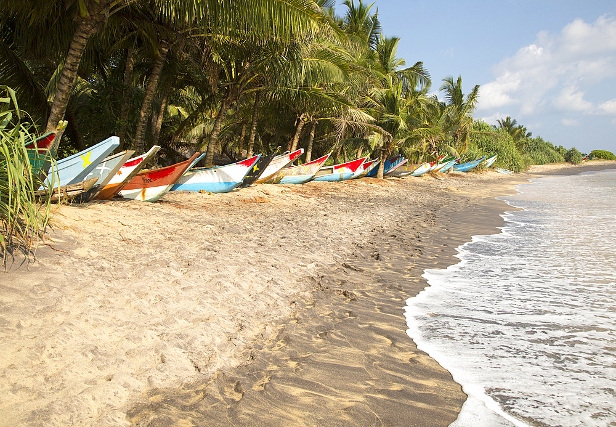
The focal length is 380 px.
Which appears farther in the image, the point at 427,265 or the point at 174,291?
the point at 427,265

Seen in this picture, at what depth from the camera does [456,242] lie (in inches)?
273

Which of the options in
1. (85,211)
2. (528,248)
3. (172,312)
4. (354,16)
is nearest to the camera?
(172,312)

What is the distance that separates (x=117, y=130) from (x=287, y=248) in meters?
6.63

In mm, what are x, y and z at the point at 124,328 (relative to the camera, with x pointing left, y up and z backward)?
(1339, -837, -2779)

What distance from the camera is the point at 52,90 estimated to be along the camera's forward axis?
8.46 metres

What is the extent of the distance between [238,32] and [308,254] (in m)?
5.43

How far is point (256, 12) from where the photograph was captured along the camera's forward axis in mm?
6062

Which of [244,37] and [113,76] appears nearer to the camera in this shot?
[244,37]

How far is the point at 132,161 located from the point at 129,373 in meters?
5.11

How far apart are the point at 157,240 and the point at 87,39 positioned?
3.18m

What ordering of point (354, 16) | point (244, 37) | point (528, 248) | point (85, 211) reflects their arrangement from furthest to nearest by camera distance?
point (354, 16) → point (244, 37) → point (528, 248) → point (85, 211)

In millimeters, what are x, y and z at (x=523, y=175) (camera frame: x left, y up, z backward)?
(-22621, 3937, -39844)

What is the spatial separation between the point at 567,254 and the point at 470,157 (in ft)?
99.8

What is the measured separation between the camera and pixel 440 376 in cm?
265

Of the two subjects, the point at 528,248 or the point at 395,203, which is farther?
the point at 395,203

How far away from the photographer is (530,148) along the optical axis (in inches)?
2447

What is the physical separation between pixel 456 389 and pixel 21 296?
10.1ft

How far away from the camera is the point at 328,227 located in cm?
723

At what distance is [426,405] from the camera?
7.66 feet

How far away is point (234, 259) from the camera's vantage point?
4535 millimetres

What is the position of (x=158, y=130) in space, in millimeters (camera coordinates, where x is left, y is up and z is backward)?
(4548, 2503, -11531)

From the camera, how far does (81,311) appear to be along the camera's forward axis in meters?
2.79
